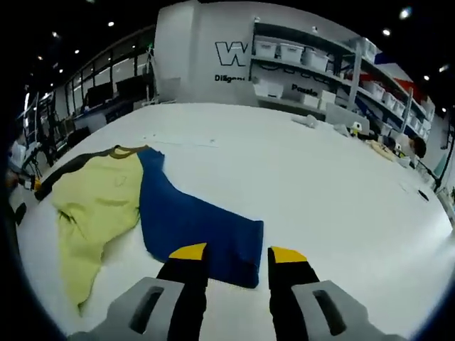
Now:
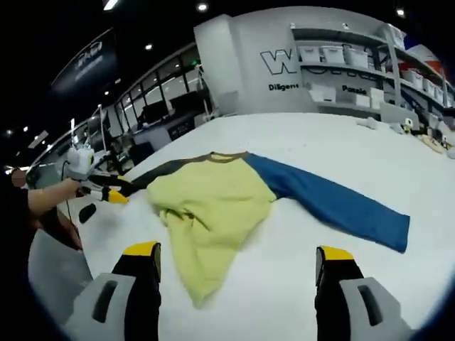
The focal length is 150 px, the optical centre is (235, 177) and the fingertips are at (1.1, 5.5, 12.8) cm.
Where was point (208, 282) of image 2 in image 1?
[79, 293]
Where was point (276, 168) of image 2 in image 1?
[160, 166]
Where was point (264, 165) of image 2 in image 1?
[152, 163]
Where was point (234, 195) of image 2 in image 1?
[115, 198]
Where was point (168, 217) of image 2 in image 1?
[61, 220]
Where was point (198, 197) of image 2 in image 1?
[85, 199]
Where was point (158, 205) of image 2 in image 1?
[56, 206]
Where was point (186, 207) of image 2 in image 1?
[71, 210]
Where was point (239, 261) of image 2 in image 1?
[101, 275]
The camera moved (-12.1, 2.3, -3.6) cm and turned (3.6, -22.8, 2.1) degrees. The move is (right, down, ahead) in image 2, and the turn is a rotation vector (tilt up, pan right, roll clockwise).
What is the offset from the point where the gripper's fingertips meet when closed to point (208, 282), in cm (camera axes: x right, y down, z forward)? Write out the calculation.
In image 1: (79, 293)
Lens distortion: too large to triangulate
Depth by eye ~ 15.9 cm
Right of the camera ~ -3.5 cm
Down from the camera ~ 13.7 cm
Offset = (right, down, depth) - fingertips = (-3.5, 13.7, 15.9) - (1.1, 5.5, 12.8) = (-4.6, 8.2, 3.1) cm
Between the fingers? no
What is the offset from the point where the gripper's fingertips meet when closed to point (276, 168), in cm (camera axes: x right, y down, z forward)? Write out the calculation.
In image 1: (160, 166)
Lens distortion: too large to triangulate
Depth by eye ~ 34.9 cm
Right of the camera ~ 9.9 cm
Down from the camera ~ -2.3 cm
Offset = (right, down, depth) - fingertips = (9.9, -2.3, 34.9) - (1.1, 5.5, 12.8) = (8.8, -7.8, 22.1) cm
Between the fingers? no
